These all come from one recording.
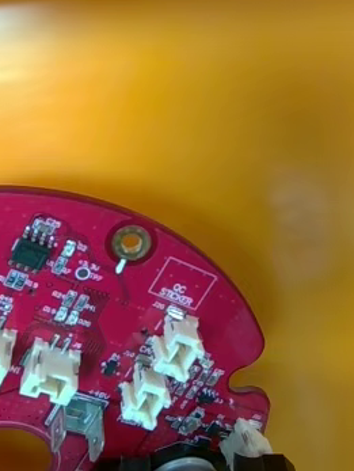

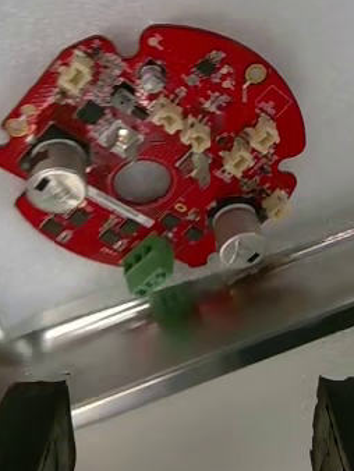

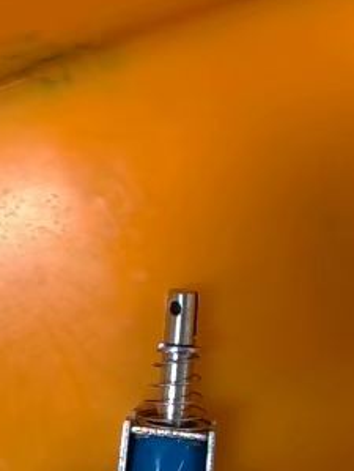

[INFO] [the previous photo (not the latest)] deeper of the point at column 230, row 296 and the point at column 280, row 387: The point at column 280, row 387.
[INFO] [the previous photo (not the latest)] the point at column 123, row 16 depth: 151 mm.
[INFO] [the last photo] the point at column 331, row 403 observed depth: 115 mm.
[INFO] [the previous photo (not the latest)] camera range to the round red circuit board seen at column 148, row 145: 161 mm.
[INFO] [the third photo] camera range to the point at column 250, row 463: 115 mm.
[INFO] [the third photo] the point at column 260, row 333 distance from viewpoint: 115 mm.
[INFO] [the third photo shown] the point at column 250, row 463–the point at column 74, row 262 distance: 50 mm.
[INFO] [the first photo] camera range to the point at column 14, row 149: 94 mm.
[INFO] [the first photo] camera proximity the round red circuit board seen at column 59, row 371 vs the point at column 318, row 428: The round red circuit board seen at column 59, row 371.
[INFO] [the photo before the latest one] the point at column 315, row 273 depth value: 204 mm.
